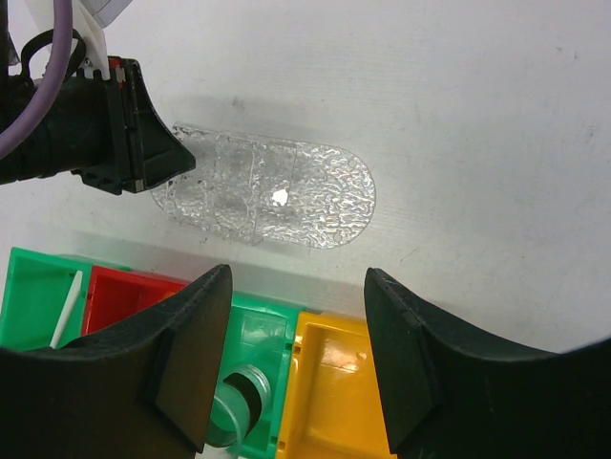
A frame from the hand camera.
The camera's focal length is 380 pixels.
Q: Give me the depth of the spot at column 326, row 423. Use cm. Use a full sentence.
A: The z-distance from the camera to the spot at column 326, row 423 is 41.1 cm.
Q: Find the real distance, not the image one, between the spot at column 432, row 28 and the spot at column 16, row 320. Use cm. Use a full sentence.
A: The straight-line distance between the spot at column 432, row 28 and the spot at column 16, row 320 is 59.5 cm.
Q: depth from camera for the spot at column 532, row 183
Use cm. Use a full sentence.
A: In this image, the depth of the spot at column 532, row 183 is roughly 37.6 cm.
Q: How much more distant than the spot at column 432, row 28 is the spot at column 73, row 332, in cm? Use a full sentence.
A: Subtracting the depth of the spot at column 432, row 28 from that of the spot at column 73, row 332 gives 8.7 cm.
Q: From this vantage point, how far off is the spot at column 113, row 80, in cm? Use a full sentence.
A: Relative to the camera, the spot at column 113, row 80 sits at a depth of 25.5 cm.
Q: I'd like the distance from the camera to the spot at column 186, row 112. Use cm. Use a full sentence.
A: The spot at column 186, row 112 lies at roughly 48.3 cm from the camera.
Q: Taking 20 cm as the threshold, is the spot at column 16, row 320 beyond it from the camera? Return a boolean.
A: True
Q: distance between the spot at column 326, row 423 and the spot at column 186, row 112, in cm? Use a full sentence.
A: Taking depth into account, the spot at column 326, row 423 and the spot at column 186, row 112 are 41.0 cm apart.
